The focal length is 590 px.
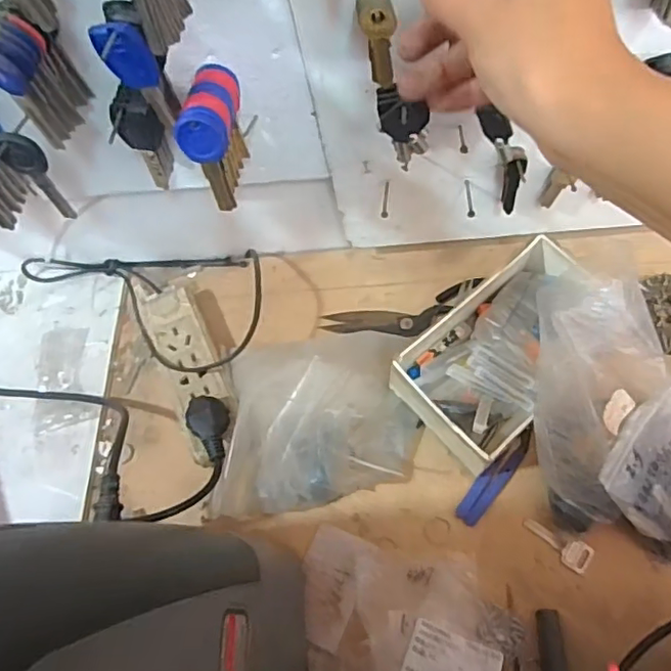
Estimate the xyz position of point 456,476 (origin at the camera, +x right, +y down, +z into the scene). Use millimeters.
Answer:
(107, 122, 501)

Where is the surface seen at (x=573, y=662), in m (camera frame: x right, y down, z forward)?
(0.178, 0.243, 0.421)

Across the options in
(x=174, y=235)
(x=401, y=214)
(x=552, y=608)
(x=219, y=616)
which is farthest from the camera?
(x=174, y=235)

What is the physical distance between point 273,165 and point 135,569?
12.98 inches

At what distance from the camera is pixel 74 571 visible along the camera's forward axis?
23.6 centimetres

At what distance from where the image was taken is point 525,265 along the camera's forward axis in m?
0.547

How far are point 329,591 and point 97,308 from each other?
14.14 inches

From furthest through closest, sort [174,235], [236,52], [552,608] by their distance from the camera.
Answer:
[174,235] > [552,608] > [236,52]

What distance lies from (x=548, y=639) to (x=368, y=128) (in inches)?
16.03

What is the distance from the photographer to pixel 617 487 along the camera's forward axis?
396 millimetres

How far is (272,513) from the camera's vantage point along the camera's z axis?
512 millimetres

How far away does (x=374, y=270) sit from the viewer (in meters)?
0.607

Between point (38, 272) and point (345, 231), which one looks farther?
point (38, 272)

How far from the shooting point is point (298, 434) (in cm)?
48.9

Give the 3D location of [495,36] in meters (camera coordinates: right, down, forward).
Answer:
(0.058, -0.107, 0.206)

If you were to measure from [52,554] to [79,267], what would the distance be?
1.559ft

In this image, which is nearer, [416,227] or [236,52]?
[236,52]

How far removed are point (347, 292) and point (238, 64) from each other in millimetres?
253

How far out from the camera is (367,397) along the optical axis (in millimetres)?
515

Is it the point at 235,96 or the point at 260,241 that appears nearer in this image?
the point at 235,96

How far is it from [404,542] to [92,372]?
0.334 m

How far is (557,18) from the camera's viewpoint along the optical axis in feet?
0.627

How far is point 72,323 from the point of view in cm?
62.1
